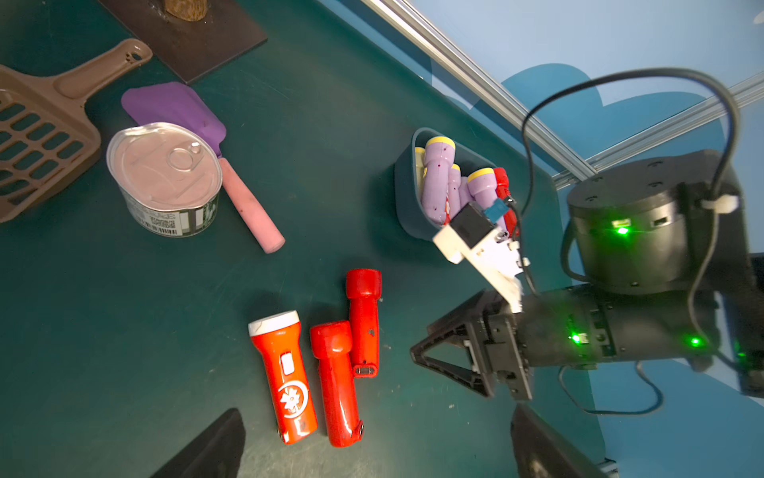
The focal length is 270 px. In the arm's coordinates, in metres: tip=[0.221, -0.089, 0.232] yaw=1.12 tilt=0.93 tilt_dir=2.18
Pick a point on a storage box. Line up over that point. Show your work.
Storage box: at (407, 202)
Spot straight below the gripper: (263, 367)
Gap right in the picture ≈ 0.172 m
Gap up in the picture ≈ 0.203 m
Picture right, in the arm's axes = (cos(yaw), sin(yaw)) = (cos(1.12), sin(1.12)) = (0.436, 0.900)
Picture up, in the arm's axes = (-sin(yaw), cos(yaw)) = (-0.900, 0.436)
Move = gap right × picture right + gap up × picture up = 0.172 × (0.436, 0.900) + 0.203 × (-0.900, 0.436) = (-0.108, 0.243) m
New position = tip + move = (0.221, -0.089) + (-0.108, 0.243) = (0.113, 0.154) m
Length of the move = √((-0.108)² + 0.243²) = 0.266 m
Lined up before moving (within 0.02 m)? 0.266 ≥ 0.02, so no
